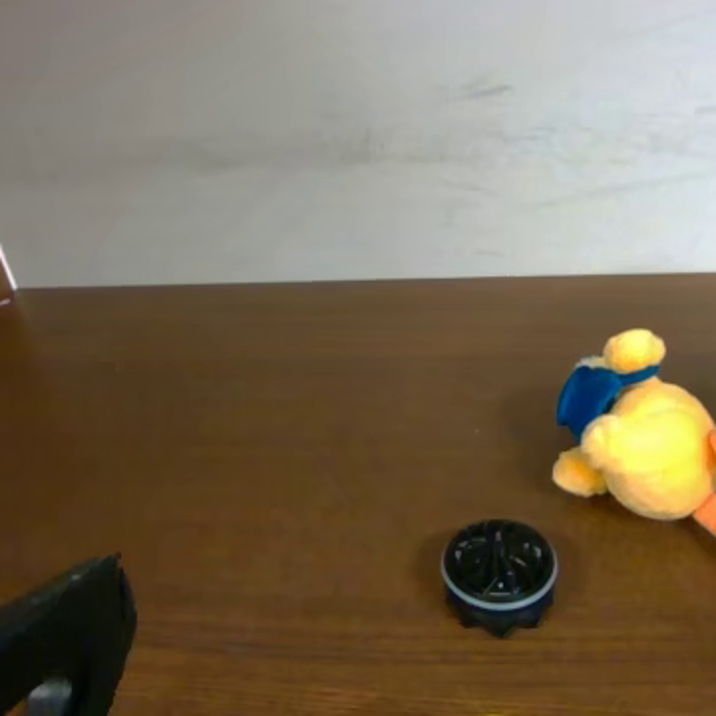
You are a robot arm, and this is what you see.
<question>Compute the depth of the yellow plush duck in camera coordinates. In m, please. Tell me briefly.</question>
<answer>The depth is 0.306 m.</answer>
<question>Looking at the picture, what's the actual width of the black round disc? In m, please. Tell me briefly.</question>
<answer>Around 0.050 m across.</answer>
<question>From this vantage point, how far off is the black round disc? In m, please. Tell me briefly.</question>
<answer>Roughly 0.284 m.</answer>
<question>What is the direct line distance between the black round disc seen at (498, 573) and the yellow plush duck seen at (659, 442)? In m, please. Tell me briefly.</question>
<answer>The distance is about 0.098 m.</answer>
